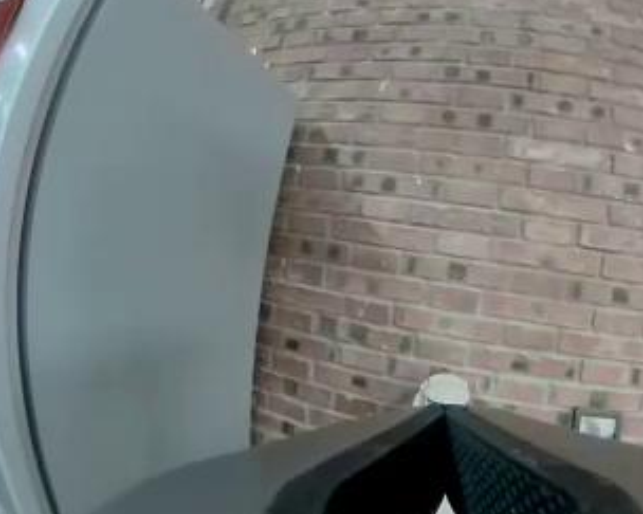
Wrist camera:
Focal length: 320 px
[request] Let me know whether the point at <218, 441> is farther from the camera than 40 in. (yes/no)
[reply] No.
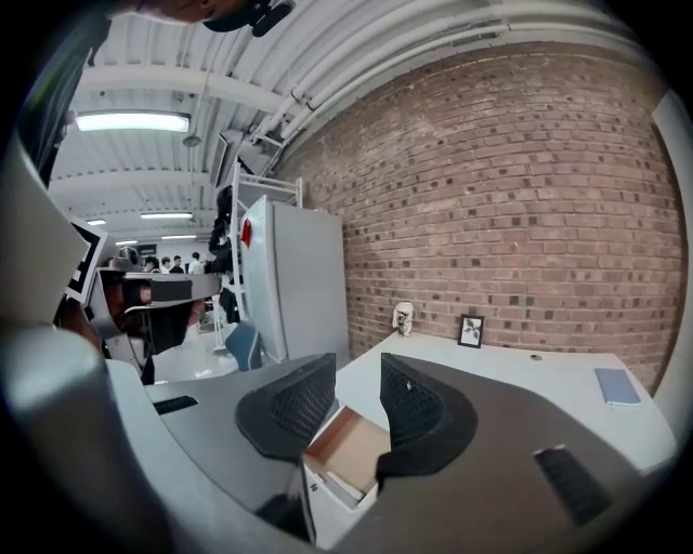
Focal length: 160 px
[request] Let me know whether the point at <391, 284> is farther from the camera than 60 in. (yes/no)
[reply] No.
